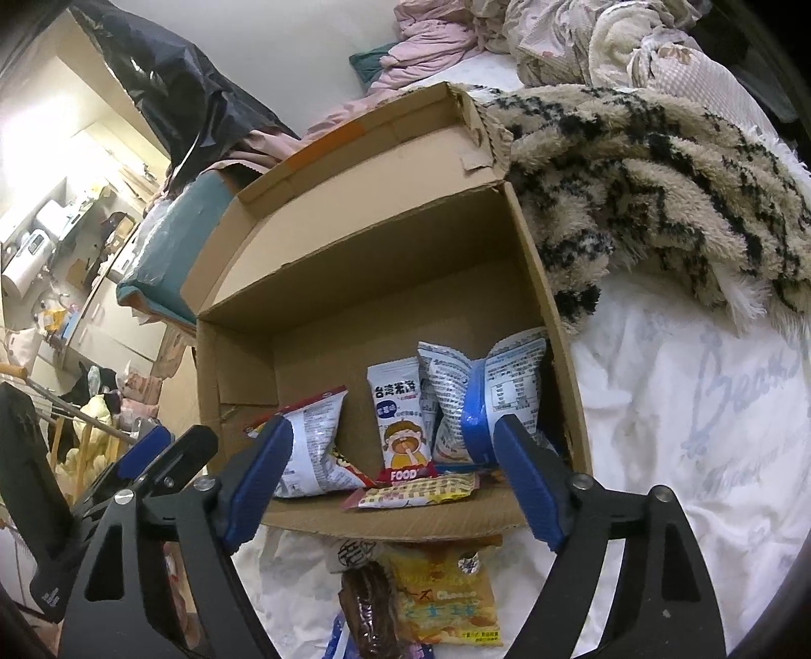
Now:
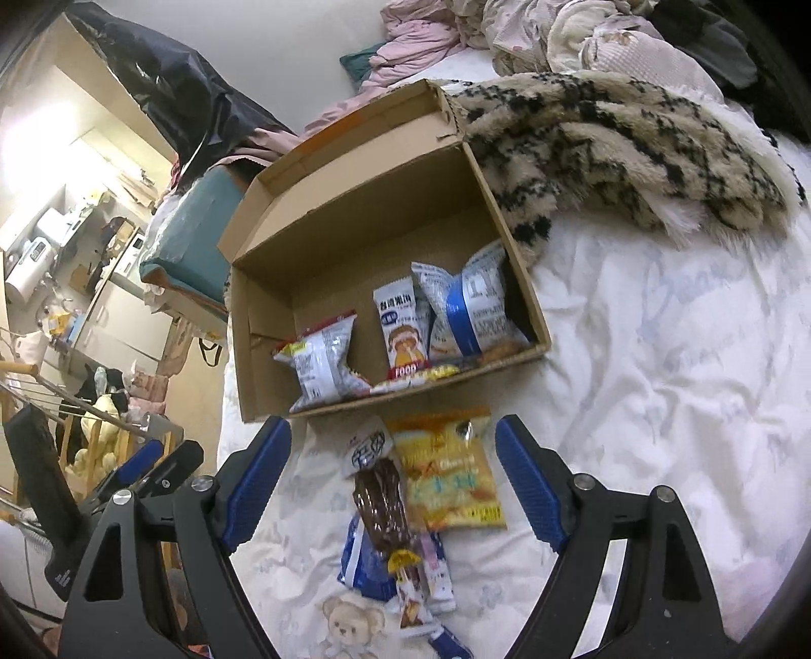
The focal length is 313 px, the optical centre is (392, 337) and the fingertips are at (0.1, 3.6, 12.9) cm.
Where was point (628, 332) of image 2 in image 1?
[673, 446]
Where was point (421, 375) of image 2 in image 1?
[423, 497]
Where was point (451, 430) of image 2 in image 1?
[454, 560]
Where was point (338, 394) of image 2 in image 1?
[322, 491]
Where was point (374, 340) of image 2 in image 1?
[367, 426]
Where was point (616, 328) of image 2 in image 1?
[662, 443]
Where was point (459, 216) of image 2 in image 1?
[484, 271]
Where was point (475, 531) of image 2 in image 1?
[469, 646]
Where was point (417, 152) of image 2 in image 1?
[436, 189]
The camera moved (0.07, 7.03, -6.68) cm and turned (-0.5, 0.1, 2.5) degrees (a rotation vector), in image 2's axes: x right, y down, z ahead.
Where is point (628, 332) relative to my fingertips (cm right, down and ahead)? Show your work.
Same point in image 1: (673, 446)
Lens distortion: too large to triangulate
Estimated depth: about 20.5 cm
Right of the camera: about 19.6 cm
Down from the camera: about -0.4 cm
Offset = (right, down, depth) - fingertips = (19.6, -0.4, 20.5) - (0.1, 3.6, 12.9) = (19.5, -4.0, 7.6) cm
Between the fingers? no
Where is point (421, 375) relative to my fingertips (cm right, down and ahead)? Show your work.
Same point in image 1: (423, 497)
Lens distortion: too large to triangulate
Estimated depth: about 25.4 cm
Right of the camera = (x - centre x) * depth / focal length = (421 - 392) * 25.4 / 313 = 2.4 cm
Down from the camera = (y - centre y) * depth / focal length = (375 - 337) * 25.4 / 313 = 3.1 cm
Offset = (right, down, depth) - fingertips = (2.4, 3.1, 25.4) - (0.1, 3.6, 12.9) = (2.3, -0.5, 12.5) cm
Between the fingers? no
